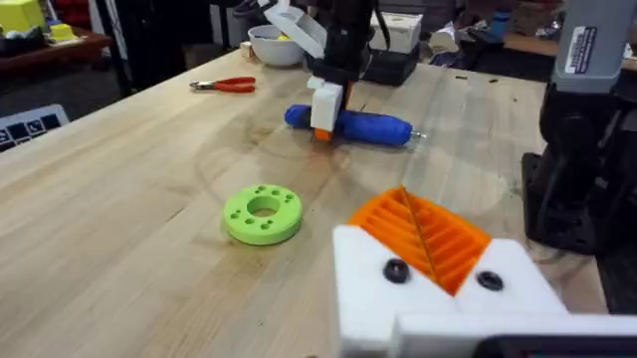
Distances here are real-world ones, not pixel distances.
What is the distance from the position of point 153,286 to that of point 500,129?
588mm

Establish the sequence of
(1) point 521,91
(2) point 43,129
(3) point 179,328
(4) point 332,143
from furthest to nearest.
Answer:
(2) point 43,129 > (1) point 521,91 > (4) point 332,143 > (3) point 179,328

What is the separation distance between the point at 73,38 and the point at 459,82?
143.9 centimetres

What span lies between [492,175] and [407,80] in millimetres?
384

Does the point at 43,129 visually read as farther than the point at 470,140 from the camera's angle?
Yes

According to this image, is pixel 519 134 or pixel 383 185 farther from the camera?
pixel 519 134

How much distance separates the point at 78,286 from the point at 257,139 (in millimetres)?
319

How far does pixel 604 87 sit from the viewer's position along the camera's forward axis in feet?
1.136

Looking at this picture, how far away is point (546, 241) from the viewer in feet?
1.313

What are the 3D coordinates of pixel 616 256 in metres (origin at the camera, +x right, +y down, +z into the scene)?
(0.321, 0.078, 0.386)

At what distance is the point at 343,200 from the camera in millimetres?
458

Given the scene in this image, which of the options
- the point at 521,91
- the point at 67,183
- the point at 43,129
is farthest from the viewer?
the point at 43,129

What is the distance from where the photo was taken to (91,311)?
31.9cm

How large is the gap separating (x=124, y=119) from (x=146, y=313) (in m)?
0.413

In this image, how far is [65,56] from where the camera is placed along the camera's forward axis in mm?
1351

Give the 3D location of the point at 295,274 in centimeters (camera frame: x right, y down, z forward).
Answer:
(-2.0, 9.1, 35.9)

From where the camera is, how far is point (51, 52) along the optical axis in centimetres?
130.4

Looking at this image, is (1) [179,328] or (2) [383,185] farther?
(2) [383,185]

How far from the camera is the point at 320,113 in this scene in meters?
0.503

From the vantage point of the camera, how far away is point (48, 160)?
51.0 centimetres

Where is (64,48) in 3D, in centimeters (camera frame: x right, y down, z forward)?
(-92.7, -49.6, 133.4)

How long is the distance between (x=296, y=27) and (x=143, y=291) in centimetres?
35.8

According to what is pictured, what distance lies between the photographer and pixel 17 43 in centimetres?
122.4
